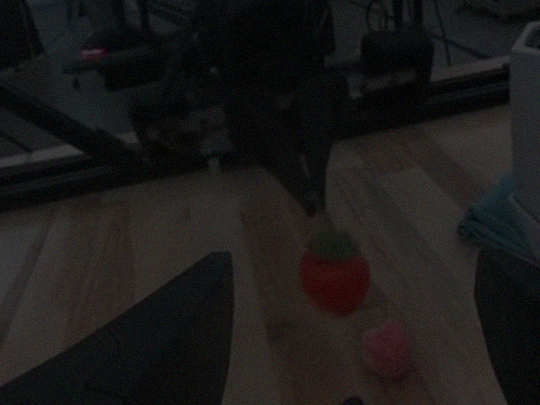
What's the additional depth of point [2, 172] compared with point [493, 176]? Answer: 6.6 inches
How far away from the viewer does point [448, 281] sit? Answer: 15.4 inches
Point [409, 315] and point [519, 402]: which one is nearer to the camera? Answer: point [519, 402]
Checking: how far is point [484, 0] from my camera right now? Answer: 182.0 inches
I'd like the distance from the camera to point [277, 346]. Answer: 14.4 inches
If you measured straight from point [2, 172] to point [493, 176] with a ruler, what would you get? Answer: 20.9 inches
